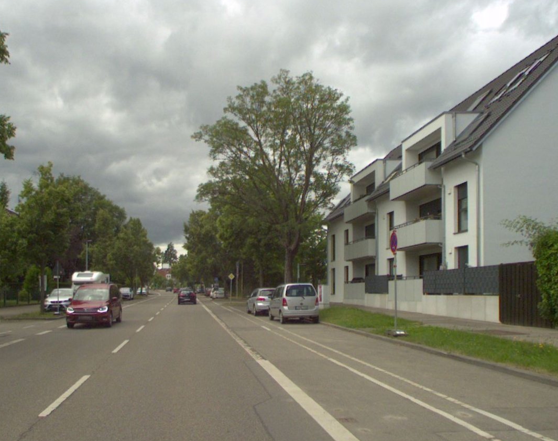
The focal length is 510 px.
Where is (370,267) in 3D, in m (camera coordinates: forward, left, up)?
(39.50, -6.51, -3.60)

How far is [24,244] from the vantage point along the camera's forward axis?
24061 mm

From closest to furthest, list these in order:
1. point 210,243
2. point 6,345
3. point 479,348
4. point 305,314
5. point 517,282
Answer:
point 479,348 < point 6,345 < point 517,282 < point 305,314 < point 210,243

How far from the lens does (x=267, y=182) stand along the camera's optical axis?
3572 centimetres

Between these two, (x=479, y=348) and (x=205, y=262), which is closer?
(x=479, y=348)

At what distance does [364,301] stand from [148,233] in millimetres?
46390

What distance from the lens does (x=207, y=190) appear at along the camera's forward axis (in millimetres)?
31809

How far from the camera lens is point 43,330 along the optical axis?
17774 millimetres

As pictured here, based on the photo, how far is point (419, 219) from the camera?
28011 millimetres

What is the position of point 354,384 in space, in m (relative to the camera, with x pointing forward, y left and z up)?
(7.89, -1.11, -2.50)

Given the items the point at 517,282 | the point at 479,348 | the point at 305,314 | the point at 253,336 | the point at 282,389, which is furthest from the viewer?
the point at 305,314

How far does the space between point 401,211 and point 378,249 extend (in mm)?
3850

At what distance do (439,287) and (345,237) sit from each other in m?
17.7

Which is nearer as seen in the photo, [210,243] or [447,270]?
[447,270]

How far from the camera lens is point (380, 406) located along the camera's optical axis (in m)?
6.42

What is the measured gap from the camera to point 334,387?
7.60 meters

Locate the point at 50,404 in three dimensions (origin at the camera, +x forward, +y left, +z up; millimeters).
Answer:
(6125, 3043, -2390)

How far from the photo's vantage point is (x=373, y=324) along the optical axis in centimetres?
1807

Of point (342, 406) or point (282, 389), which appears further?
point (282, 389)

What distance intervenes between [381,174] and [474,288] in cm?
1502

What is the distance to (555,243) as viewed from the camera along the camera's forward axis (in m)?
16.1

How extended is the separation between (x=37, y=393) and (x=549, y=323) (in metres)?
15.4

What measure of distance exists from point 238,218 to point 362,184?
978 centimetres
